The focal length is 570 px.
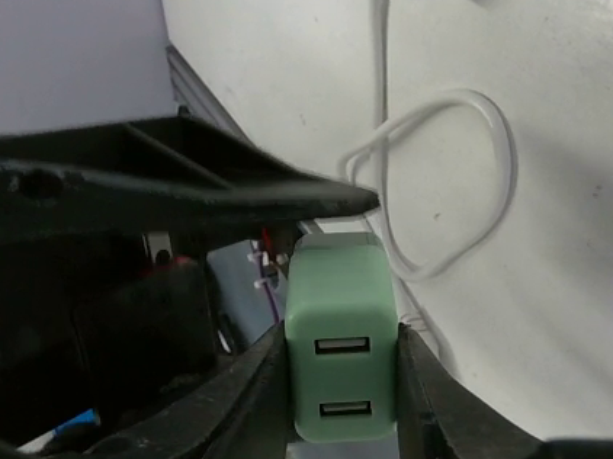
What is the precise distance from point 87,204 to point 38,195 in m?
0.011

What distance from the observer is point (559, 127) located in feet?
0.667

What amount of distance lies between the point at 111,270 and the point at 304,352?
0.099 metres

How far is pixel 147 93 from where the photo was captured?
793mm

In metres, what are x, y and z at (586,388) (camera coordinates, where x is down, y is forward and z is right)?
(0.068, 0.228, 0.119)

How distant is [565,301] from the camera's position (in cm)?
22.5

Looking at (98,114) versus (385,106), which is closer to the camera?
(385,106)

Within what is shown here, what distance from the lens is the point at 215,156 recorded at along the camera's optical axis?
0.186 metres

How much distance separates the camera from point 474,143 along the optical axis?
0.252 meters

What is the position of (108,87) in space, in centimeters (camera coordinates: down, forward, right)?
(-17.9, 76.4, -25.0)

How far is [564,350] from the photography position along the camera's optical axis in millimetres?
235

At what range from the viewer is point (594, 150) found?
7.51 inches

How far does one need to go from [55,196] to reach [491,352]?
0.226 m

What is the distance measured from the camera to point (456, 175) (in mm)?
271

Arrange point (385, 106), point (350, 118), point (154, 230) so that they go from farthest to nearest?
point (350, 118)
point (385, 106)
point (154, 230)

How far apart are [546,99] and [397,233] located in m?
0.155

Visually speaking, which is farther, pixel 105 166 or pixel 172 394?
pixel 172 394

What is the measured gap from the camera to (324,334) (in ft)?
0.421

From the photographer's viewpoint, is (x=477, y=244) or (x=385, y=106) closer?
(x=477, y=244)

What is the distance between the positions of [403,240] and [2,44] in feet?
1.856

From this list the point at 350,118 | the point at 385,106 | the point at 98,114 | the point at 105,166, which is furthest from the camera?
the point at 98,114

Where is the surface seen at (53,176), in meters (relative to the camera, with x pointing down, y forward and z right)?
(-0.012, 0.142, -0.059)
